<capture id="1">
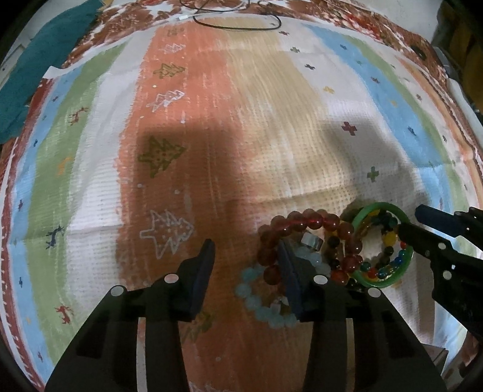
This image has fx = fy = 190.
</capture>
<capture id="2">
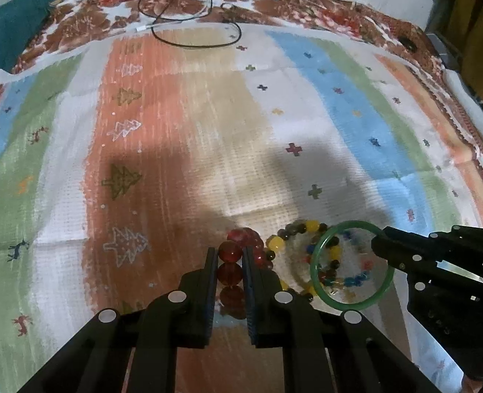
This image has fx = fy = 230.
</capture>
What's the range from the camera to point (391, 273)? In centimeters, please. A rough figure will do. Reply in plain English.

Around 13 cm.

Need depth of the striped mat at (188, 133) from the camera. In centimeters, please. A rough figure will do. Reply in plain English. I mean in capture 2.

About 24 cm.

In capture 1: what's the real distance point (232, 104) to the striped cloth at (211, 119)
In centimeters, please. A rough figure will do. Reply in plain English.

I get 3 cm.

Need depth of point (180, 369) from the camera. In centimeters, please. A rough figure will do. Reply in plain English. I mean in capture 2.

Somewhere near 13 cm.

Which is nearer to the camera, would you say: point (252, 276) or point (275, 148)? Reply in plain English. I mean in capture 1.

The closer one is point (252, 276).

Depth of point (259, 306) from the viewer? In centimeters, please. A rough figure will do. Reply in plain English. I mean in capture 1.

I'd say 11 cm.

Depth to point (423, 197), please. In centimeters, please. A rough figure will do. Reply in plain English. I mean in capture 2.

Looks like 26 cm.

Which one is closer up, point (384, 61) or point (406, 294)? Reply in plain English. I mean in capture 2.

Point (406, 294) is in front.

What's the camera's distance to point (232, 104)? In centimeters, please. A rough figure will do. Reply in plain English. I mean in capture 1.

It's roughly 17 cm from the lens.

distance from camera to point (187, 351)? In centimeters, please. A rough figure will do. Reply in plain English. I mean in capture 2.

The camera is 14 cm from point (187, 351).

